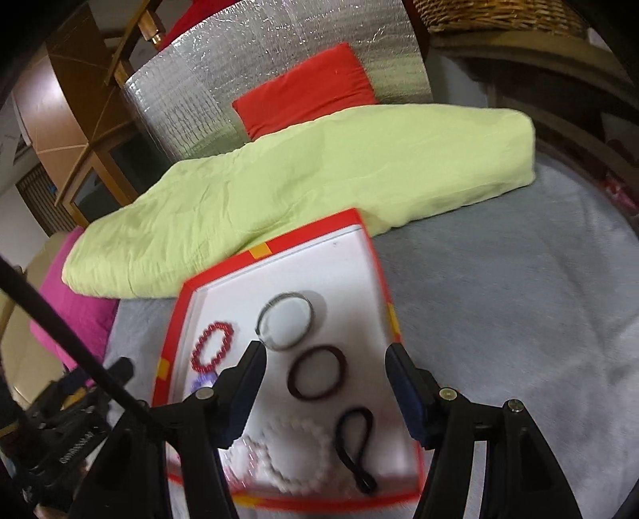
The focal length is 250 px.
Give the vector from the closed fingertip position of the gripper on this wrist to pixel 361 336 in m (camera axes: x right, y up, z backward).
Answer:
(0.030, -0.009, -0.066)

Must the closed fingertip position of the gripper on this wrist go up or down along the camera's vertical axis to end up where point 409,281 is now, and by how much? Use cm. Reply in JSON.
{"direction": "up", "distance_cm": 3.6}

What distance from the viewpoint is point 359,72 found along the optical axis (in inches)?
19.79

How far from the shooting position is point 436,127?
0.23m

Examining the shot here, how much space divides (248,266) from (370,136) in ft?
0.75

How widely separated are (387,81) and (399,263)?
68.4 centimetres

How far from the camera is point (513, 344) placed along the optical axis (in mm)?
147

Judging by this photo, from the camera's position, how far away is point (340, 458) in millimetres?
140

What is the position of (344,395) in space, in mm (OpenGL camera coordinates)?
(15, -86, -171)

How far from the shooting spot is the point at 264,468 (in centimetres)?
14.7

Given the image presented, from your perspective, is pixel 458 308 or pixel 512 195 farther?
pixel 512 195

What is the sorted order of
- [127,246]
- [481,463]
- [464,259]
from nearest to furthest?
[481,463], [464,259], [127,246]

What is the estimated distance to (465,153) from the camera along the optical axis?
210 millimetres

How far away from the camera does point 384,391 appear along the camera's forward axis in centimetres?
16.2

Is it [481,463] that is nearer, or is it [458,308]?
[481,463]

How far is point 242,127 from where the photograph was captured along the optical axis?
68.3cm

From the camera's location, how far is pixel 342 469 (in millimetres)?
135

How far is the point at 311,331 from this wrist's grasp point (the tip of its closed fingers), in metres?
0.09

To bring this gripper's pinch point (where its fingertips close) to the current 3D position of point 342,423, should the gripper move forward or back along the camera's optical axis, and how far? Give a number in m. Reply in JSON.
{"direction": "forward", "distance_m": 0.028}

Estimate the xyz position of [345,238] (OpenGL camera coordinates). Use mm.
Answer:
(24, 48, -271)

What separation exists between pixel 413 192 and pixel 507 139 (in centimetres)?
14.3

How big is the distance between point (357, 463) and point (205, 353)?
0.672 ft

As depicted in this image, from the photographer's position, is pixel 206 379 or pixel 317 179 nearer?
pixel 206 379

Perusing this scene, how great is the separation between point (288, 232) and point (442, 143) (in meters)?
0.21

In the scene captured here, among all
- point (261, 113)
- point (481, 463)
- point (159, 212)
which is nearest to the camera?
point (481, 463)

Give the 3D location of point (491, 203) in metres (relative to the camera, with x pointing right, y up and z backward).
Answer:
(0.208, 0.097, -0.242)

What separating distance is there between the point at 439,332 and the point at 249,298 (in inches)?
8.13
